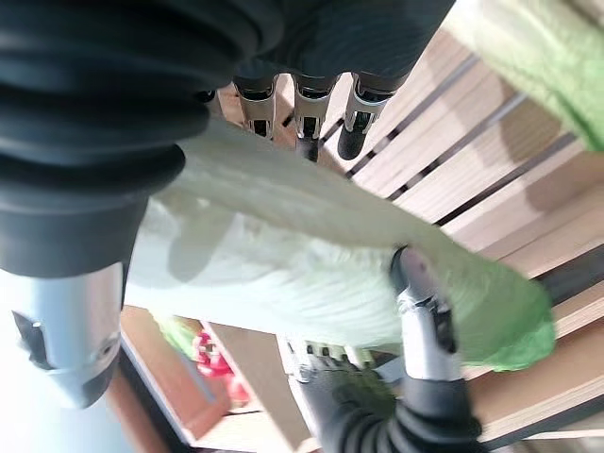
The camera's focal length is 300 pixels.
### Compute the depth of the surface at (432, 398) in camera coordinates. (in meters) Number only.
0.116

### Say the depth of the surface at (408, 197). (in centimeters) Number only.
50.7

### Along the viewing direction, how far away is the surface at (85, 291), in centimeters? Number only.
6.7

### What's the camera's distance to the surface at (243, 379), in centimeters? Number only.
35.8

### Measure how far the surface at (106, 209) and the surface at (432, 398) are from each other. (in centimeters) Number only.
12.6

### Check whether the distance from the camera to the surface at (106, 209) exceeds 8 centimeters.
No

